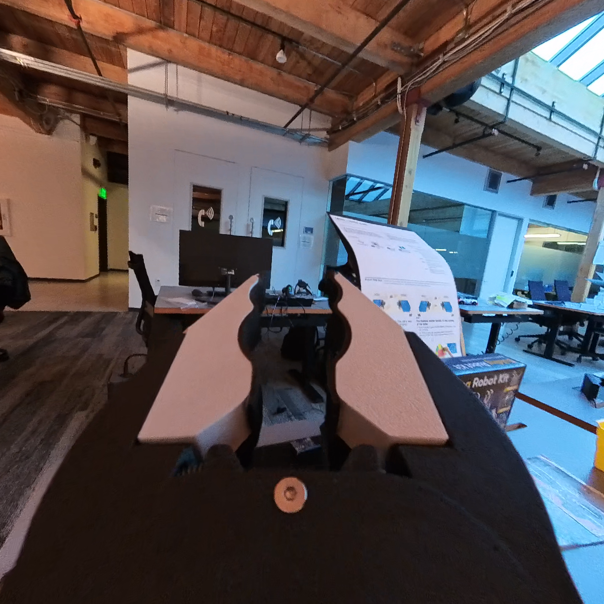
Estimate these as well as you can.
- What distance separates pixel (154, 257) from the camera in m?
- 4.08 metres
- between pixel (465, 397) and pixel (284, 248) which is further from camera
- pixel (284, 248)
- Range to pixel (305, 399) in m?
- 2.16 metres
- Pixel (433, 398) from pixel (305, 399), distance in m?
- 2.21 metres
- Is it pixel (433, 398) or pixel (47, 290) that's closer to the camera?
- pixel (433, 398)
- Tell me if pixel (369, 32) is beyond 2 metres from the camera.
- yes
